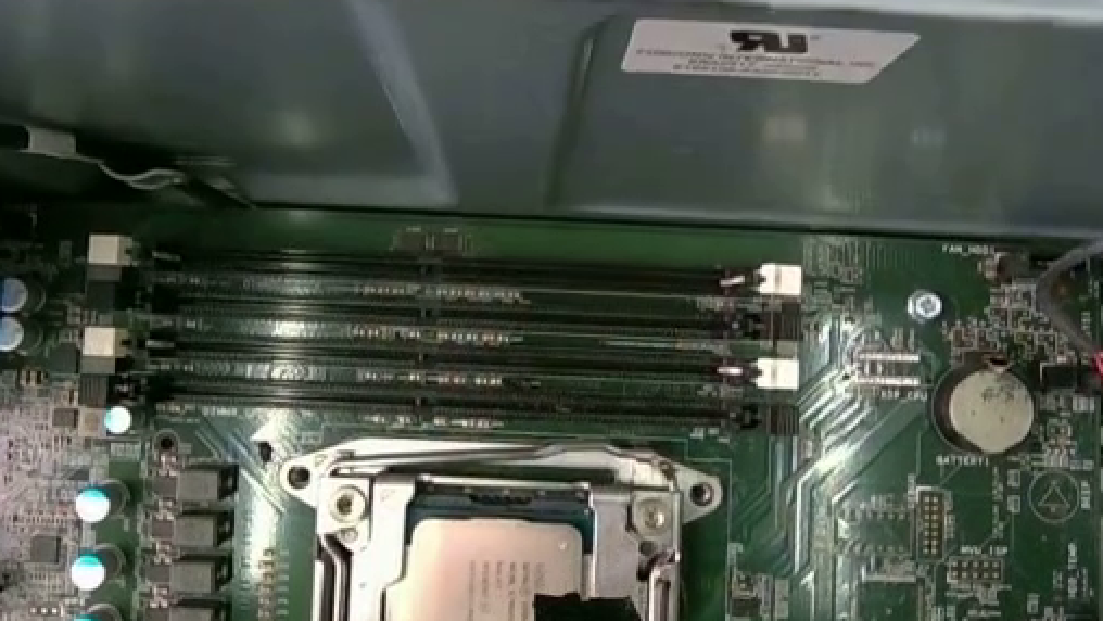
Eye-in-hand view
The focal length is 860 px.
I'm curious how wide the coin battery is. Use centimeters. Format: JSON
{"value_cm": 2.2}
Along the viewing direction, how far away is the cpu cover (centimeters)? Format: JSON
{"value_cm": 19.9}
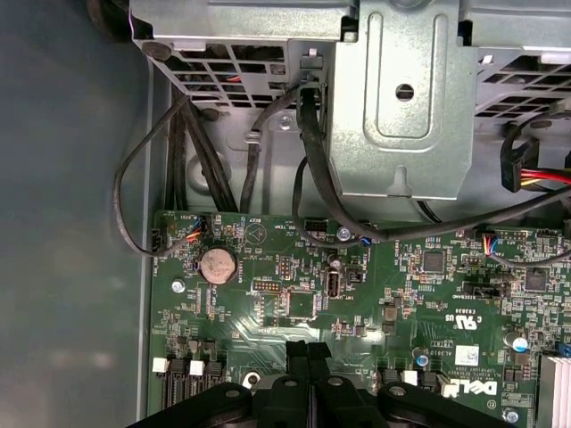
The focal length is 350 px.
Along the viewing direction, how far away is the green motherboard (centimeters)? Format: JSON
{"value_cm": 20.4}
